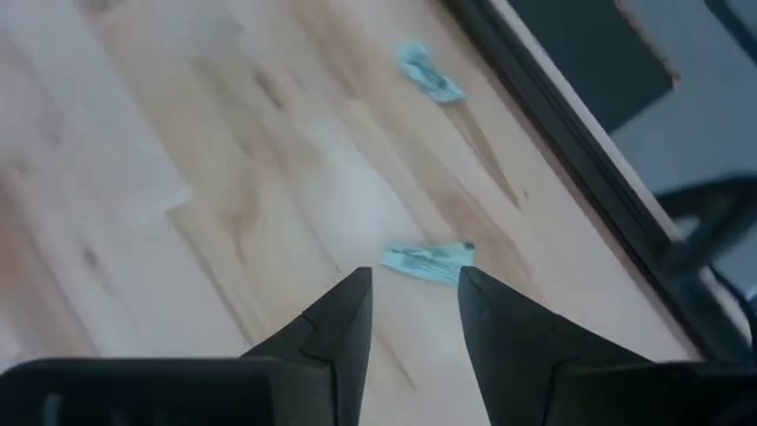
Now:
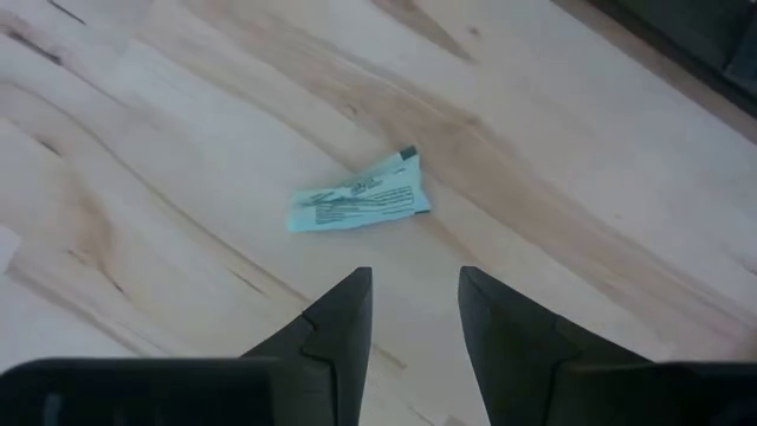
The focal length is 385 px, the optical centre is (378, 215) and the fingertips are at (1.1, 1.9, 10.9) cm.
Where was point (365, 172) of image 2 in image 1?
[439, 246]
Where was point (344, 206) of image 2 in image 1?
[422, 262]
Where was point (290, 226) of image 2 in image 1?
[384, 260]
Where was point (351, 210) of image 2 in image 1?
[426, 265]
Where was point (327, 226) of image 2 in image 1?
[406, 270]
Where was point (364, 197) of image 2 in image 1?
[437, 261]
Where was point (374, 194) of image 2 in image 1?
[443, 262]
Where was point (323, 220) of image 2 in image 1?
[406, 265]
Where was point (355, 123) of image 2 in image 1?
[441, 215]
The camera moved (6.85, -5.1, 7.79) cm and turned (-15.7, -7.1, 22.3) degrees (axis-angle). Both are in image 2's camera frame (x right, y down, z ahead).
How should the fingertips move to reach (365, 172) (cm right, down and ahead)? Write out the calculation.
Match in image 1: (439, 246)
Lens distortion: small
With the camera's turn undone = (439, 246) rotated by (15.7, 7.1, -22.3) degrees = (477, 105)
Disparity in x = 477 - 365 = 112 px
Pixels from centre = 477 - 378 = 99 px
Depth = (focal length × move right - pixels from centre × move ahead) / disparity = (385 × 6.85 - 99 × 7.79) / 112 = (2637.25 - 771.21) / 112 = 1866.04 / 112 = 16.7 cm
Right of the camera = (x - centre x) × depth / focal length = (365 - 378) × 16.7 / 385 = -0.6 cm
Down from the camera = (y - centre y) × depth / focal length = (172 - 215) × 16.7 / 385 = -1.9 cm
Offset = (right, down, depth) - fingertips = (-0.6, -1.9, 16.7) - (1.1, 1.9, 10.9) = (-1.7, -3.8, 5.8) cm
If I closed now, would that point be between the fingertips? no
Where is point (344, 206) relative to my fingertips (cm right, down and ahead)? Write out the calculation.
Match in image 1: (422, 262)
Lens distortion: small
With the camera's turn undone = (422, 262) rotated by (15.7, 7.1, -22.3) degrees = (465, 128)
Disparity in x = 465 - 344 = 121 px
Pixels from centre = 465 - 378 = 87 px
Depth = (focal length × move right - pixels from centre × move ahead) / disparity = (385 × 6.85 - 87 × 7.79) / 121 = (2637.25 - 677.73) / 121 = 1959.52 / 121 = 16.2 cm
Right of the camera = (x - centre x) × depth / focal length = (344 - 378) × 16.2 / 385 = -1.4 cm
Down from the camera = (y - centre y) × depth / focal length = (206 - 215) × 16.2 / 385 = -0.4 cm
Offset = (right, down, depth) - fingertips = (-1.4, -0.4, 16.2) - (1.1, 1.9, 10.9) = (-2.5, -2.3, 5.3) cm
If I closed now, would that point be between the fingertips? no
